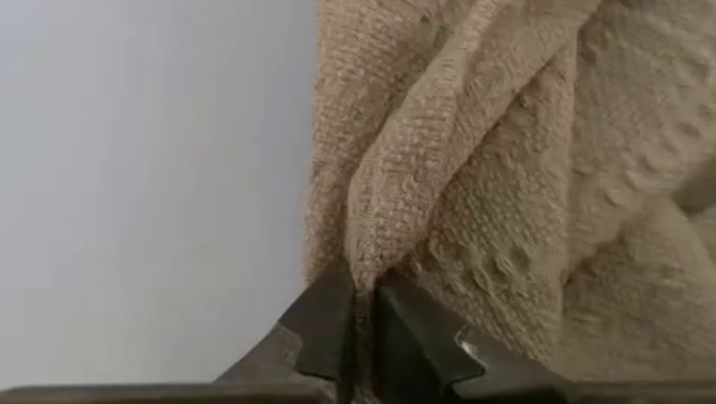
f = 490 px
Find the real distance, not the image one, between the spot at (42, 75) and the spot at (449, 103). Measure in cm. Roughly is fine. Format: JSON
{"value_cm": 16}
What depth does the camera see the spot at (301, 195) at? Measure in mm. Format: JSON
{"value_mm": 166}
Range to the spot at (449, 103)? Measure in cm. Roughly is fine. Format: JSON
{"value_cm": 11}
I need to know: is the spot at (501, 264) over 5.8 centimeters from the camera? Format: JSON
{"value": true}
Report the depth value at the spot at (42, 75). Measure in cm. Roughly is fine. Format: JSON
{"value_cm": 18}
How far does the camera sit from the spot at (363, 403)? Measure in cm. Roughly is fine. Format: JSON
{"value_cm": 10}
